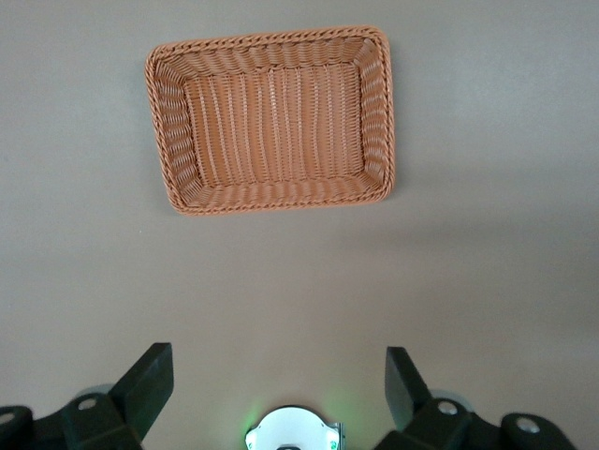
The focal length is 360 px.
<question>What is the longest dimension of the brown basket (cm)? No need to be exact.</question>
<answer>The estimated length of the brown basket is 34 centimetres.</answer>
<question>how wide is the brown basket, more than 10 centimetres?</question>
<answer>Yes</answer>
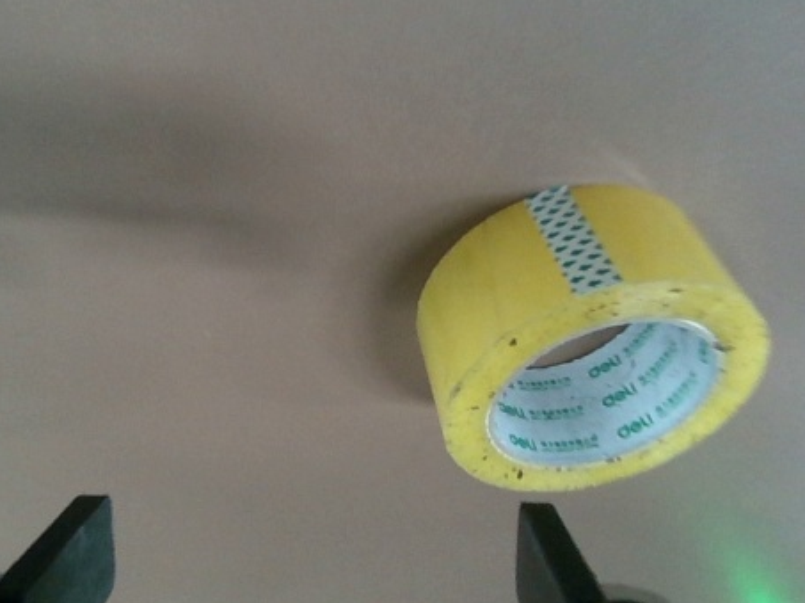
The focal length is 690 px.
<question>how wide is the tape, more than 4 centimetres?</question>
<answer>Yes</answer>
